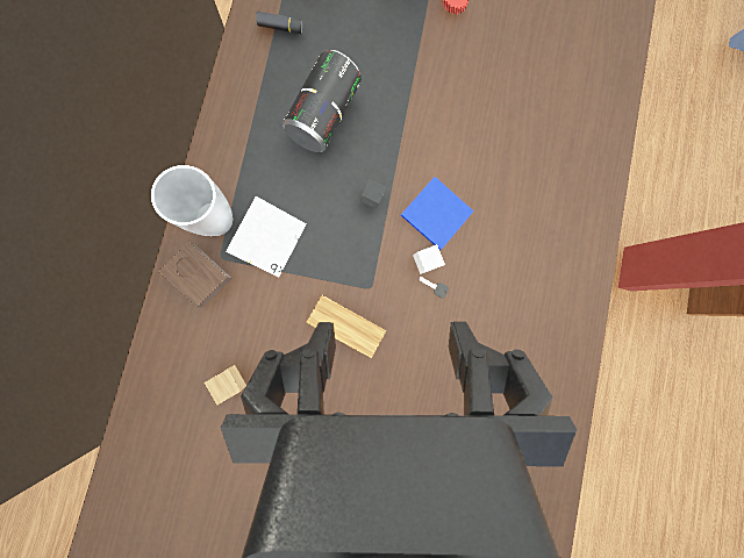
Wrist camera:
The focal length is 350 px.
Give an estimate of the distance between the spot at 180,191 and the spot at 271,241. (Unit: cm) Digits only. 12.6
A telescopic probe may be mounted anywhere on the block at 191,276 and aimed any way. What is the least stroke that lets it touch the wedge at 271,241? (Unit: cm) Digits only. 2.3
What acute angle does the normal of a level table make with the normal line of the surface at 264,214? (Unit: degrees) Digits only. 15
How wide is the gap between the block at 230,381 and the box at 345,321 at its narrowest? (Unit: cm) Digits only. 11.5
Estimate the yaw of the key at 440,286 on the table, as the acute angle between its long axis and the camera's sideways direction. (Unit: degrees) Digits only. 29
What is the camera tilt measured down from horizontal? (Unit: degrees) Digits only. 82
